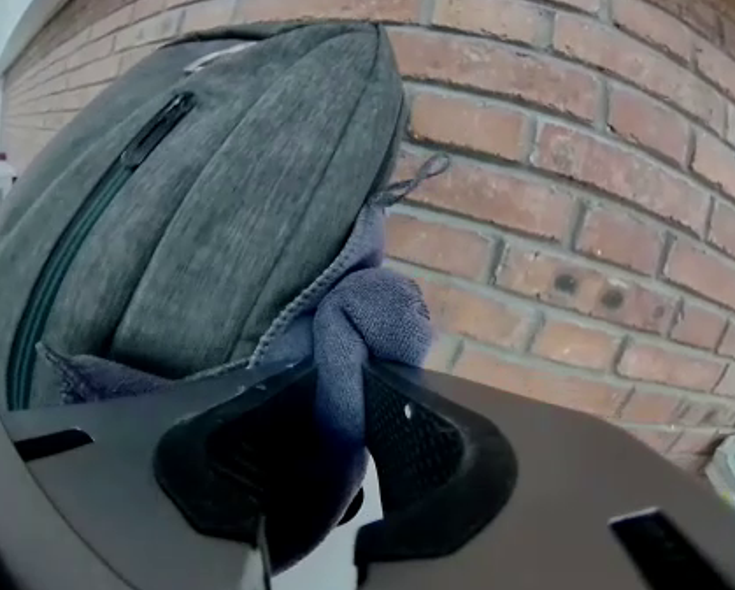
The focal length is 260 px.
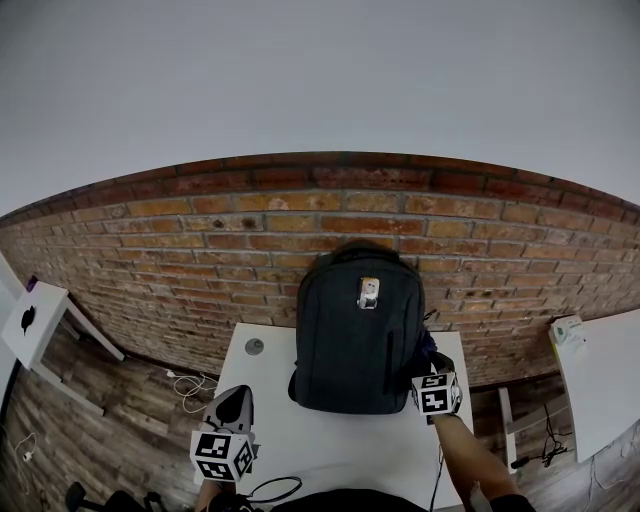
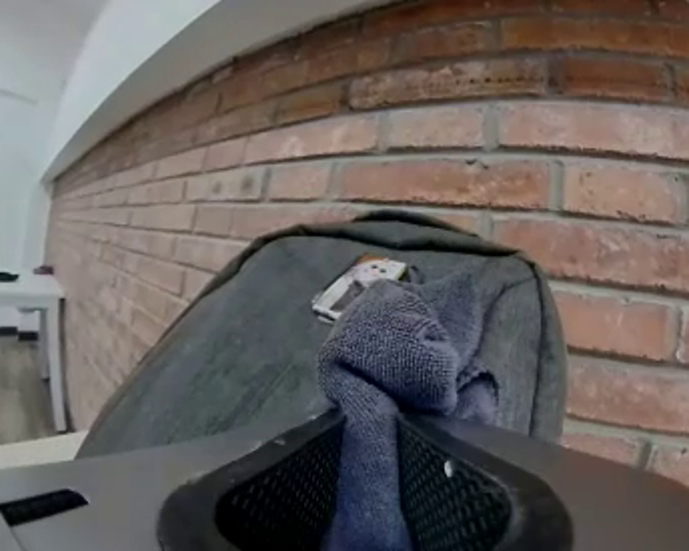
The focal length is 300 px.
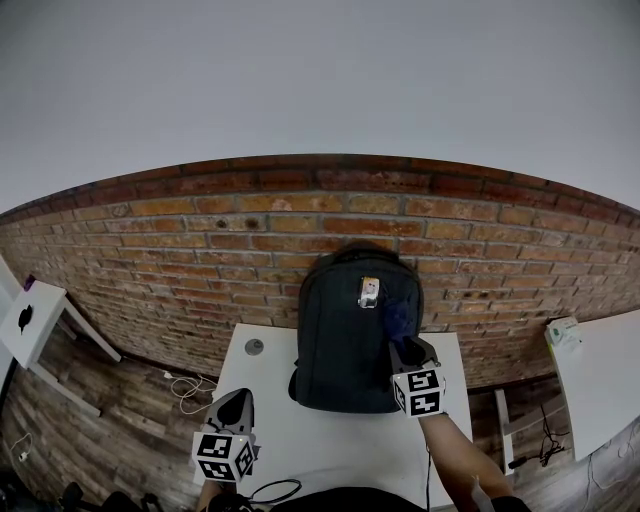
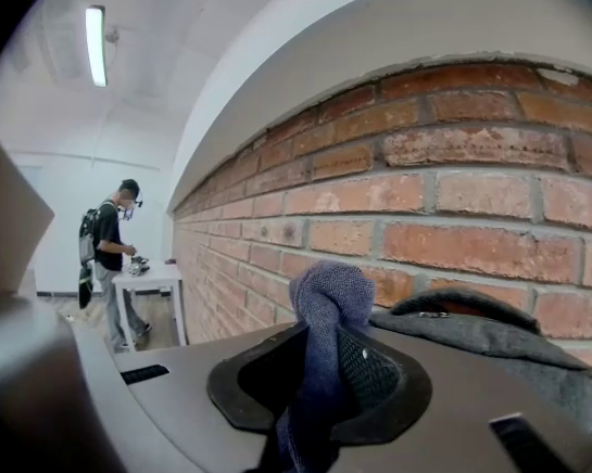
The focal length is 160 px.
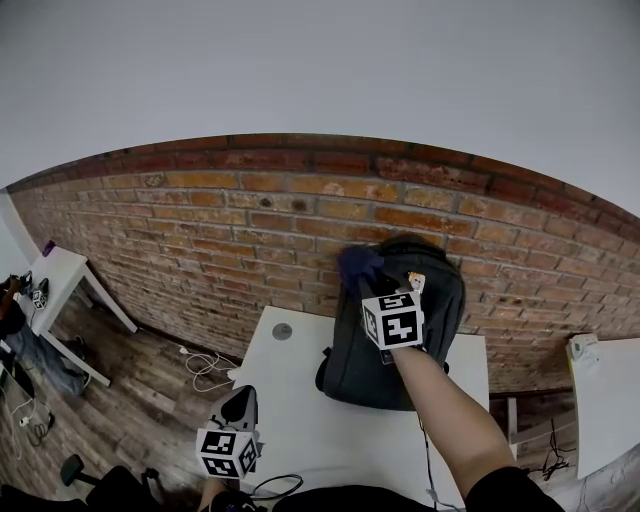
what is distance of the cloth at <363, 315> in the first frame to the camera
Approximately 106mm
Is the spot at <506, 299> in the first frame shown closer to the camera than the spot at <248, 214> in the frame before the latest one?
Yes
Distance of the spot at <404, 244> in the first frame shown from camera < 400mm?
Yes
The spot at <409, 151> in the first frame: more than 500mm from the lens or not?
No
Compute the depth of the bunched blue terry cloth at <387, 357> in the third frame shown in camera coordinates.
Approximately 100mm
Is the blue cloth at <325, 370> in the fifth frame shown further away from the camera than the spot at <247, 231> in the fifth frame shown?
No
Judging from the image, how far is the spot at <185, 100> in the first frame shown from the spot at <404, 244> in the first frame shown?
Approximately 214mm
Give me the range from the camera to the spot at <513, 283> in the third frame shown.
Approximately 152mm
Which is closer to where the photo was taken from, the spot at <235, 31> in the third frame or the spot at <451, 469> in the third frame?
The spot at <451, 469> in the third frame
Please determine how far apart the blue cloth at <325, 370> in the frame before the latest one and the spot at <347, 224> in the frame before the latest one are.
Approximately 174mm
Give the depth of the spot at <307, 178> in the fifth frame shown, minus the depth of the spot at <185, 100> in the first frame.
195mm
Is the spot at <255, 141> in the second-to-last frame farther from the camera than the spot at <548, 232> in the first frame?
Yes
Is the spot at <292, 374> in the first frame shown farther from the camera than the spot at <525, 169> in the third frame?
No
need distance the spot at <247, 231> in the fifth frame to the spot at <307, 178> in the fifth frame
Approximately 224mm
